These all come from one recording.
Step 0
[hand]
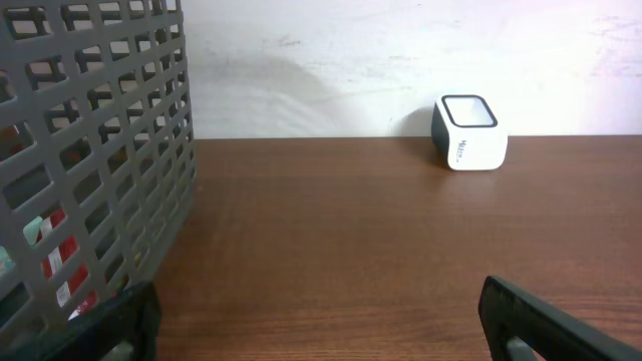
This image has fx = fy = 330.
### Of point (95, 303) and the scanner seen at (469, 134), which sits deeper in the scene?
the scanner seen at (469, 134)

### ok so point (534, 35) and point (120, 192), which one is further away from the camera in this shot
point (534, 35)

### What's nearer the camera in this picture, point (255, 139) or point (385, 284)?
point (385, 284)

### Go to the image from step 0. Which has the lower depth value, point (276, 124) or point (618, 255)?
point (618, 255)

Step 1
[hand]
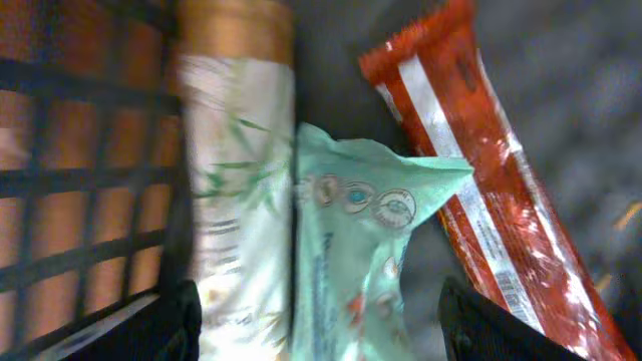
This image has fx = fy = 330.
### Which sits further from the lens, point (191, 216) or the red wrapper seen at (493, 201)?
point (191, 216)

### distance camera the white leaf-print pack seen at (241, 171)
14.7 cm

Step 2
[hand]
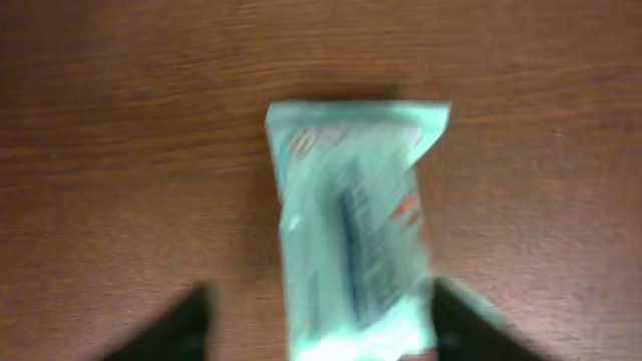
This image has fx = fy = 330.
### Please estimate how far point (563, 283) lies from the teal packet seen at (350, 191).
13.3 cm

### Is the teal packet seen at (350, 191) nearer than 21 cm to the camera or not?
yep

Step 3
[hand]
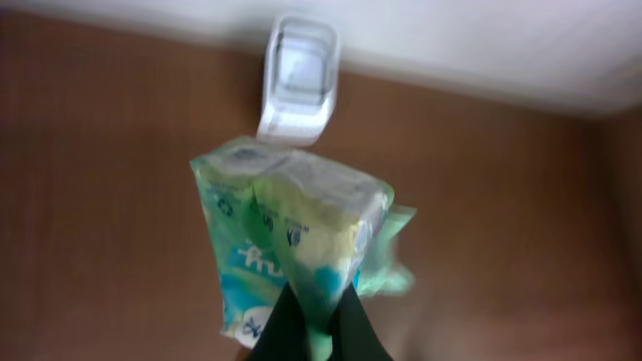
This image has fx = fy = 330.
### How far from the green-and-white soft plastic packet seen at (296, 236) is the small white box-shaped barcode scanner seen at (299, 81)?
36.7 cm

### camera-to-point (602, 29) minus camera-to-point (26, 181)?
12.7 cm

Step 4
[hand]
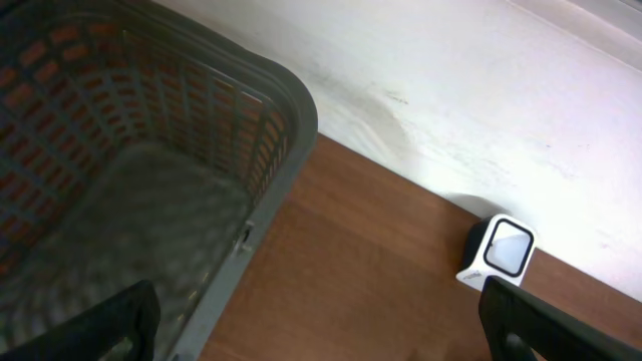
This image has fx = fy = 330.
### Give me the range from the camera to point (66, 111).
38.5 cm

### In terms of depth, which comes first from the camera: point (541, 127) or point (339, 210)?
point (541, 127)

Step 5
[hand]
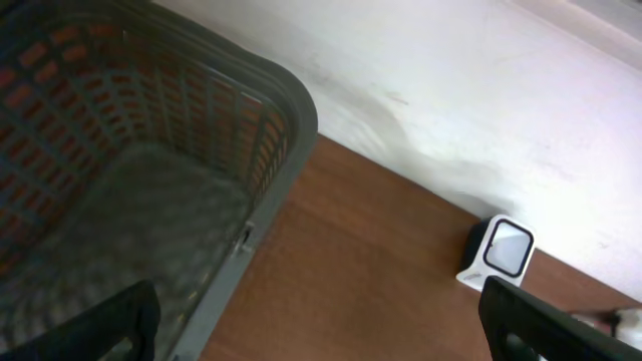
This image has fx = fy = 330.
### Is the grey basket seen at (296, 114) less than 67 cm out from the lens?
yep

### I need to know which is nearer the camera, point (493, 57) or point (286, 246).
point (493, 57)

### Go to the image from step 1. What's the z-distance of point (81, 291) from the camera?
14.6 cm

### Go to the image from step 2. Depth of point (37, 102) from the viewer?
18.1 cm

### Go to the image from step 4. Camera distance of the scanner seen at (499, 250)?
54.6 cm

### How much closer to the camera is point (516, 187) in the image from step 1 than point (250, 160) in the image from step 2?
4.6 cm

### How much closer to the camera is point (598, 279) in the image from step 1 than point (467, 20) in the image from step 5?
21.8 cm

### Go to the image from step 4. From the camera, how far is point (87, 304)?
42.1 cm

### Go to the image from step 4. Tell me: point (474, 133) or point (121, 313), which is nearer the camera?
point (121, 313)

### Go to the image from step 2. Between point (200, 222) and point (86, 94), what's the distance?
9.6 cm

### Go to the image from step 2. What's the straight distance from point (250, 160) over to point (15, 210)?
13.6 cm

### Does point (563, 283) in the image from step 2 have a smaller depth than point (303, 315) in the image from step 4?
yep

